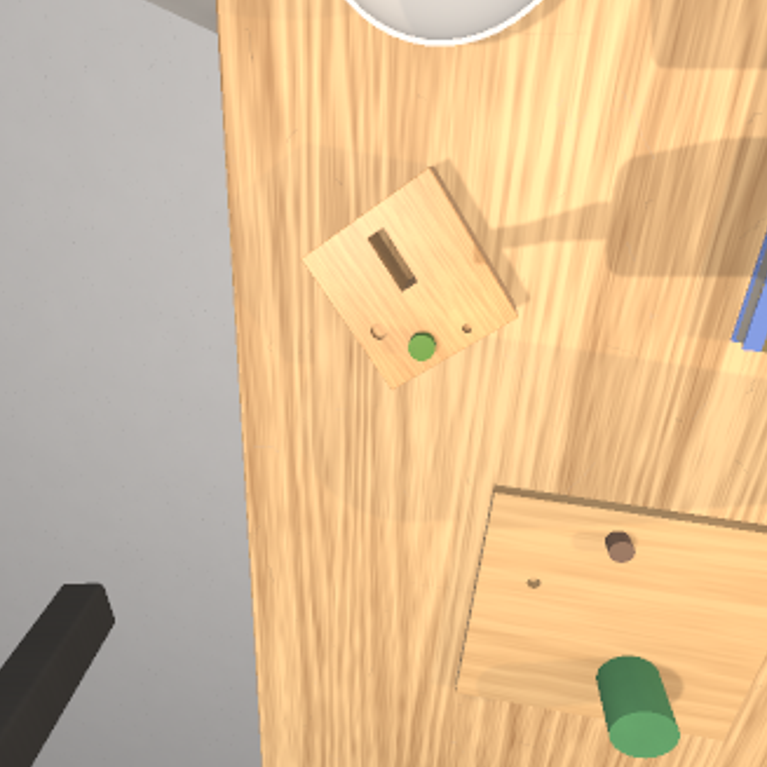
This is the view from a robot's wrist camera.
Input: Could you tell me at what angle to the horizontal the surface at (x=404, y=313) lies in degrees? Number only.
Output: 0
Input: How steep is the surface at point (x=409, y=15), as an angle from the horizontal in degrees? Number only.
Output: 53
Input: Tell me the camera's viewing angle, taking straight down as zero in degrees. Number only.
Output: 23
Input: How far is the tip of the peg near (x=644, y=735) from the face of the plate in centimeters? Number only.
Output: 4.2
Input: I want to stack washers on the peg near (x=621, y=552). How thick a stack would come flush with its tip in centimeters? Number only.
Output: 1.1
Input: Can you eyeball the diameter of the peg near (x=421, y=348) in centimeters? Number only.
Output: 1.4
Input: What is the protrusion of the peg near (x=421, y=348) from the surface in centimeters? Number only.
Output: 0.7
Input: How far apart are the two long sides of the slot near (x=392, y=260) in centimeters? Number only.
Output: 1.0
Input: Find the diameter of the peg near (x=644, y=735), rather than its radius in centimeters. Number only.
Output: 4.1
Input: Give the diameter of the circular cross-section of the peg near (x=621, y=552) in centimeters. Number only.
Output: 1.5
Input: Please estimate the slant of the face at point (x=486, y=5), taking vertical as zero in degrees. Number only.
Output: 40
